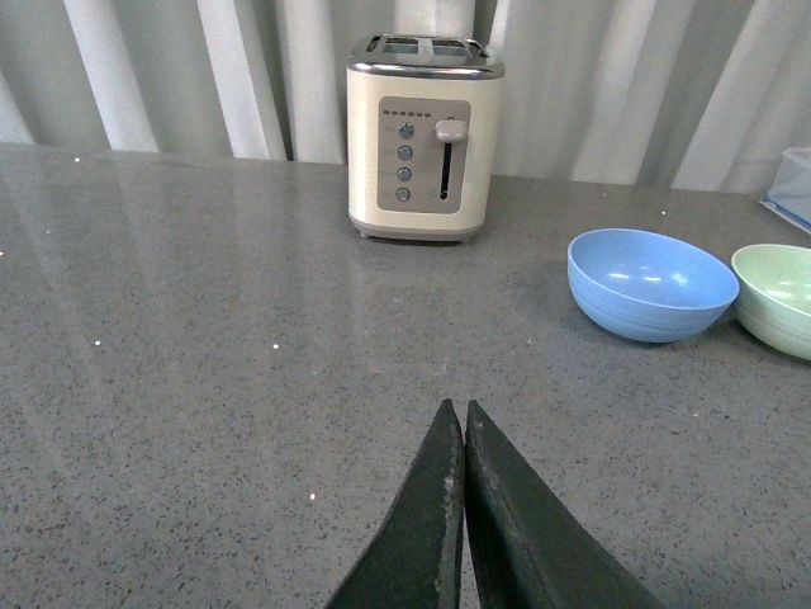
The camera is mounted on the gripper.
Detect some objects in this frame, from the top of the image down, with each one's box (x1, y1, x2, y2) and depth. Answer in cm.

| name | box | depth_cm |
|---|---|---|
| white curtain | [0, 0, 811, 193] | 69.0 |
| cream toaster | [347, 34, 504, 241] | 45.7 |
| clear plastic container | [763, 147, 811, 232] | 66.0 |
| blue bowl | [568, 228, 740, 343] | 46.3 |
| light green bowl | [731, 244, 811, 359] | 38.4 |

